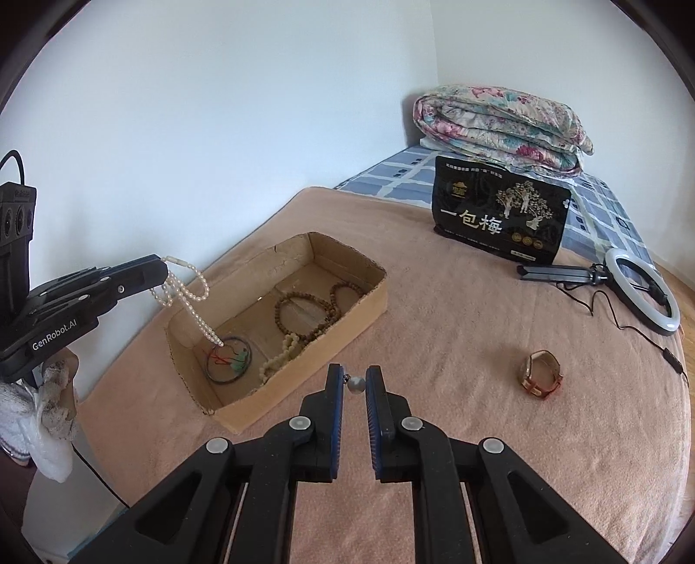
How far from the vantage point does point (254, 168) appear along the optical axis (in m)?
0.495

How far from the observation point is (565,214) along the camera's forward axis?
0.297 metres

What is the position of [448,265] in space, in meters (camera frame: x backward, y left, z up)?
(-0.409, -0.160, 0.058)

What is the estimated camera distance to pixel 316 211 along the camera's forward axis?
56.9 centimetres

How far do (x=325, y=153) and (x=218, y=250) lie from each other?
1.307ft

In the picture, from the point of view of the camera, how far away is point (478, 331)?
0.315 meters

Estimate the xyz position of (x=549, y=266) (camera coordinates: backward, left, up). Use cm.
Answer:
(-34.7, -32.8, 5.7)

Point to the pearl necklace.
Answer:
[185, 294]

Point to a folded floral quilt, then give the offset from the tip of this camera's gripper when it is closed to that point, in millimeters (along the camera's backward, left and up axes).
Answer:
(500, 126), offset (-609, -574, 707)

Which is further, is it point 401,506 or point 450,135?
point 450,135

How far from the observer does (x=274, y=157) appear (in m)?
0.525

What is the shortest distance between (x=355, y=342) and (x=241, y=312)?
0.588 ft

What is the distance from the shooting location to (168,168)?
340mm

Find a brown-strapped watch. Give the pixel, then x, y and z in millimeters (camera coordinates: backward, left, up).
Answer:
(541, 374), at (-253, -231, -88)

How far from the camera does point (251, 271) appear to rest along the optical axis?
368mm

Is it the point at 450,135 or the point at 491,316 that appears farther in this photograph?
the point at 450,135

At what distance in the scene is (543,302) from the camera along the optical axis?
13.04 inches

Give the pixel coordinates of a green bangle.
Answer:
[233,363]

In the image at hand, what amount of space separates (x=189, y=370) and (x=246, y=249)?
0.293m

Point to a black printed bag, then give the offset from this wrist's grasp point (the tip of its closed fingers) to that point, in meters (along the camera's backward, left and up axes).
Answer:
(500, 221), offset (-0.246, -0.246, 0.167)

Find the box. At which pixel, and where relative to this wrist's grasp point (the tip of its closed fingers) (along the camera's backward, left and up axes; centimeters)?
[374,269], offset (-20.0, -2.9, 7.6)

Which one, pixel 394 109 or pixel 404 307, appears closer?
pixel 404 307

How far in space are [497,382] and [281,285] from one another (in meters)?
0.329
